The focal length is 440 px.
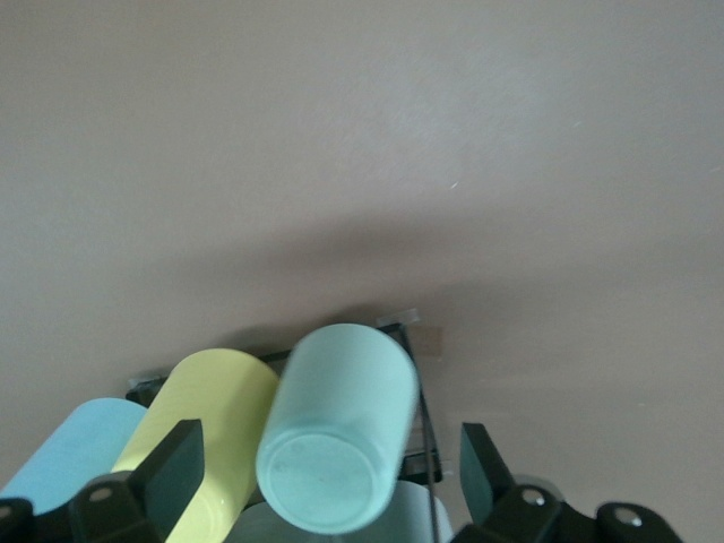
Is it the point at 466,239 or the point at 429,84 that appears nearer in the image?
the point at 429,84

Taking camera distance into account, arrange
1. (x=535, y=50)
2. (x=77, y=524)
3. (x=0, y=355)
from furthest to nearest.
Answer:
(x=0, y=355), (x=535, y=50), (x=77, y=524)

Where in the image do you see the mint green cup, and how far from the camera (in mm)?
[337, 429], 179 mm

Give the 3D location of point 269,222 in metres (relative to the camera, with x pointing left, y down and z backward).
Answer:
(0.069, -0.037, -0.319)

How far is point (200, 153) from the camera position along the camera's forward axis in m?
0.311

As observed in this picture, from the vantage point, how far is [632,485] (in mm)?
346

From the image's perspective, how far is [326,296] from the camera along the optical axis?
1.077 feet

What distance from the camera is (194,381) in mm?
233

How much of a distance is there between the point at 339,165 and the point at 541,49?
0.500 ft

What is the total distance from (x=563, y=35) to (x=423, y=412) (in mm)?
281

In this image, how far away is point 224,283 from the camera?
33.1cm

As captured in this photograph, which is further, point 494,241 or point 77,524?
point 494,241

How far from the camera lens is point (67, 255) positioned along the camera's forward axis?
33.4cm

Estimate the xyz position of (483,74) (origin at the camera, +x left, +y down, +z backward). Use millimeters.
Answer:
(-79, -132, -289)

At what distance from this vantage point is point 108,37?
29.9cm

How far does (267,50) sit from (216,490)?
0.267 m

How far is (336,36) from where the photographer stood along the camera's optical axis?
29.0 cm
